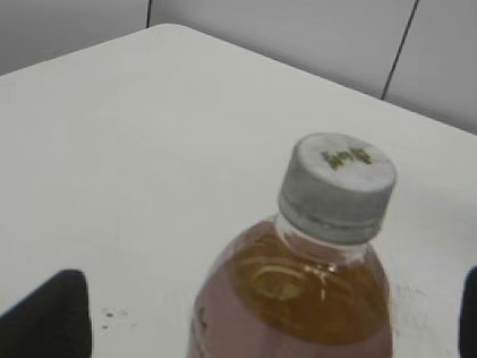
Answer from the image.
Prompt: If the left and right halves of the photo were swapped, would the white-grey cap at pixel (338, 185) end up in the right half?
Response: no

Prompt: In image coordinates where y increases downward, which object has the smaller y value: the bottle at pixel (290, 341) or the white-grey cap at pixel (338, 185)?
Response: the white-grey cap

